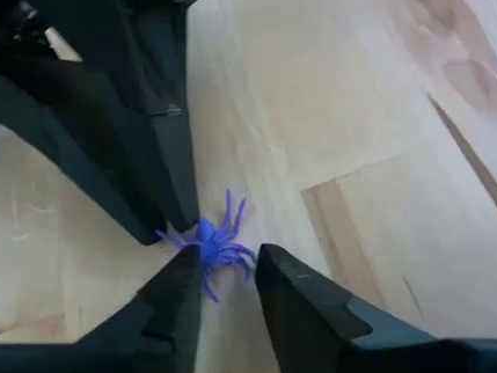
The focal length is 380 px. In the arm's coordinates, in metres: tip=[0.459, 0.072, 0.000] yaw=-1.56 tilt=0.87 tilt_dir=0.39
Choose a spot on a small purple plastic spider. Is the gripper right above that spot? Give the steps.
Small purple plastic spider: at (212, 244)
Spot straight below the gripper: (243, 271)
Error right in the image ~ -0.009 m
Error up in the image ~ 0.009 m
Image right, in the arm's axes = (cos(yaw), sin(yaw)) = (cos(-1.56), sin(-1.56)) = (0.011, -1.000)
Image up, in the arm's axes = (-sin(yaw), cos(yaw)) = (1.000, 0.011)
Move = error right * image right + error up * image up = -0.009 * (0.011, -1.000) + 0.009 * (1.000, 0.011) = (0.009, 0.009) m
New position = tip + move = (0.459, 0.072) + (0.009, 0.009) = (0.468, 0.081) m
Distance to move = sqrt(0.009**2 + 0.009**2) = 0.013 m
Lined up (within 0.02 m)? 0.013 < 0.02, so yes
